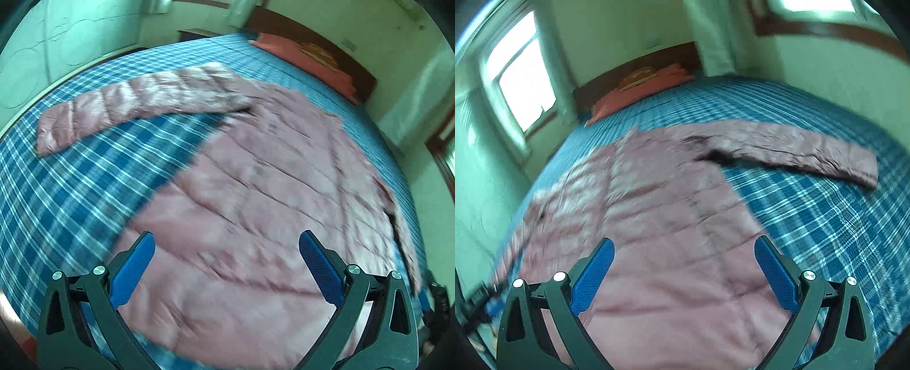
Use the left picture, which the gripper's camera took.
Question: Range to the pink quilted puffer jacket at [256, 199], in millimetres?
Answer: Somewhere near 207 mm.

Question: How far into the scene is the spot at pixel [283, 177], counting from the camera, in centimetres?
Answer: 24.0 cm from the camera.

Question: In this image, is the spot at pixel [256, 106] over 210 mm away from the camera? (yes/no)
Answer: Yes

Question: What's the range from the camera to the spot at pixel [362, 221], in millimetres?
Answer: Estimated at 259 mm.

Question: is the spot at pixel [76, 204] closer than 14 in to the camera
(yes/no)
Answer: Yes

